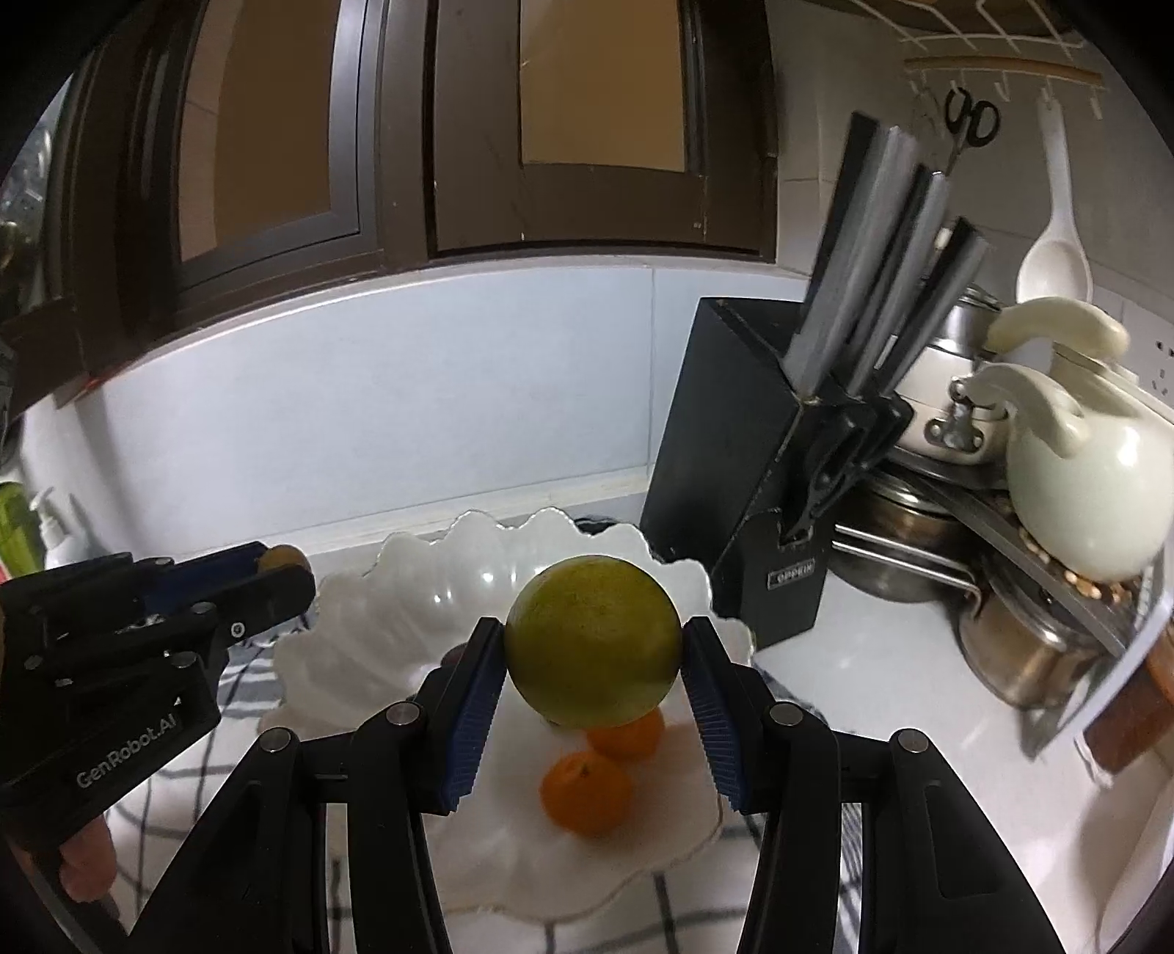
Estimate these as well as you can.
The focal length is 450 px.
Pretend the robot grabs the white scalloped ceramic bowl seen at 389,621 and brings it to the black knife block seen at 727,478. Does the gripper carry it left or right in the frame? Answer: Right
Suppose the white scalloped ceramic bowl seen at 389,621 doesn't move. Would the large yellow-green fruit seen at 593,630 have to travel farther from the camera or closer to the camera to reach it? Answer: Farther
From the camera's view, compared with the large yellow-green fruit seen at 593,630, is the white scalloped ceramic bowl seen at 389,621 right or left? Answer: Left
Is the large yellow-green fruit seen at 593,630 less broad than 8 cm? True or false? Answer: True
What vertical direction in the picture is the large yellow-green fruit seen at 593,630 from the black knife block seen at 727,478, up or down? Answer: Down
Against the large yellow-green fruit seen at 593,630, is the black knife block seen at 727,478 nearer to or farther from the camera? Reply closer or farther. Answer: Farther
